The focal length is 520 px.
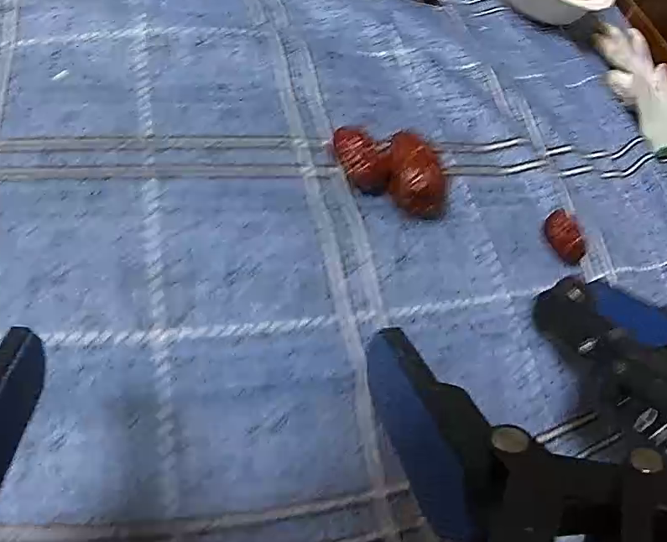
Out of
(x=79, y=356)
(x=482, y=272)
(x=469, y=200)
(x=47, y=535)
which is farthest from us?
(x=469, y=200)

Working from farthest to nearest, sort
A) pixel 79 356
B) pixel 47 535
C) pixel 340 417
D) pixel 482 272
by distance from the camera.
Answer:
pixel 482 272
pixel 340 417
pixel 79 356
pixel 47 535

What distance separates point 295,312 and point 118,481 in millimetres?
89

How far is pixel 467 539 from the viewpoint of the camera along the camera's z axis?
73 millimetres

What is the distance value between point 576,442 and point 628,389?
0.070 metres

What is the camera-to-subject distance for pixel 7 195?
171mm

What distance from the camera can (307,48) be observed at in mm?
268

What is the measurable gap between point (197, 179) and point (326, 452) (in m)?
0.120

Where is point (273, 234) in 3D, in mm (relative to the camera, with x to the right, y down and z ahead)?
(-24, -15, 208)

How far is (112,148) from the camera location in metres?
0.199

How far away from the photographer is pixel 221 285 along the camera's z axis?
7.46 inches

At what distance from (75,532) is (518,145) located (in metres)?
0.288

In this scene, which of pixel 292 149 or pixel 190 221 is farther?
pixel 292 149

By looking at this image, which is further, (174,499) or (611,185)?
(611,185)

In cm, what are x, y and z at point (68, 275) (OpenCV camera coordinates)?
(-9.4, 0.4, 16.8)

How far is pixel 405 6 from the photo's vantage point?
332 millimetres

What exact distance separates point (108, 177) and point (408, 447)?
0.520 feet

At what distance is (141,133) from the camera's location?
208mm

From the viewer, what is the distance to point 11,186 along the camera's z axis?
0.569 ft

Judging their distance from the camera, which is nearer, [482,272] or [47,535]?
[47,535]

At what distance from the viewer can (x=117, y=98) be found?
211mm

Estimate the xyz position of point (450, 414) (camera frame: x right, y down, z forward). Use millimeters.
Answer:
(23, 27, 93)

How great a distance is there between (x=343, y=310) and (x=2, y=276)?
0.130 m
